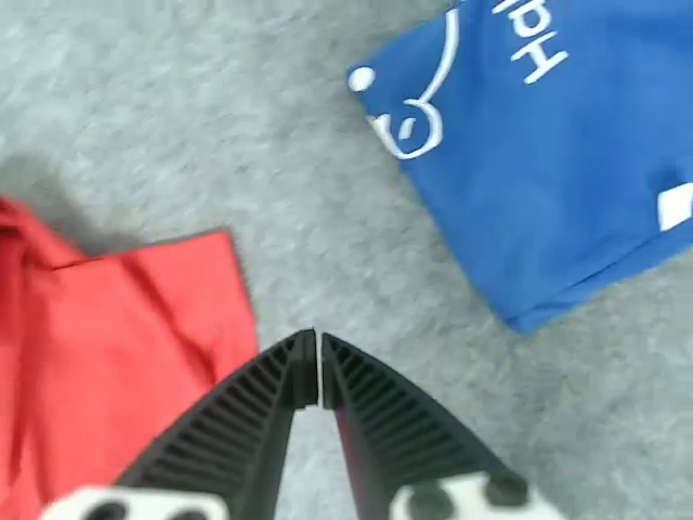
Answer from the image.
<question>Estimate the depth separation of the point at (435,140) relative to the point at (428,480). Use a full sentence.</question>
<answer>Seen from the camera, the point at (435,140) lies further off than the point at (428,480) by about 14.9 centimeters.</answer>
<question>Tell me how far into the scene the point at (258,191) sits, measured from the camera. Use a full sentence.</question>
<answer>The range from the camera to the point at (258,191) is 26.0 centimeters.</answer>
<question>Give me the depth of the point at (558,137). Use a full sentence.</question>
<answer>The range from the camera to the point at (558,137) is 23.0 centimeters.</answer>
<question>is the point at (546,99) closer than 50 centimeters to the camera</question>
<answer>Yes.</answer>
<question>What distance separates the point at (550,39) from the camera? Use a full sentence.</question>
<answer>From the viewpoint of this photo, the point at (550,39) is 22.5 centimeters away.</answer>
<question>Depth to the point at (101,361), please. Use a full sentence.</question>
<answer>The point at (101,361) lies at roughly 24.6 centimeters from the camera.</answer>
